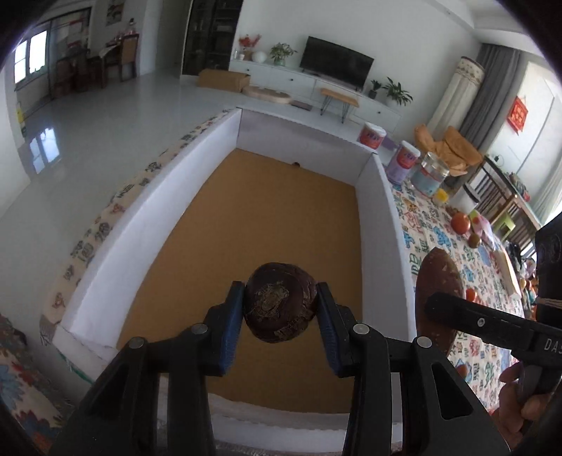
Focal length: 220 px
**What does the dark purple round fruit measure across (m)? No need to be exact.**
about 0.04 m

